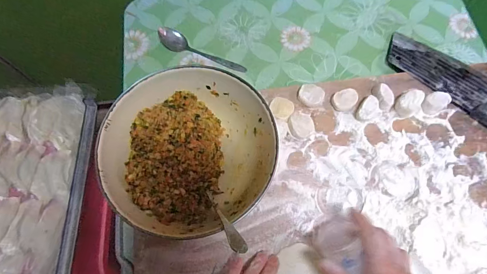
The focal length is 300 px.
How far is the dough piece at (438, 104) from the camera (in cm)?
43.8
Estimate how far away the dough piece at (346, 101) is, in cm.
44.5
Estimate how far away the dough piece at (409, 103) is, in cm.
43.8
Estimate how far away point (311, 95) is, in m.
0.45
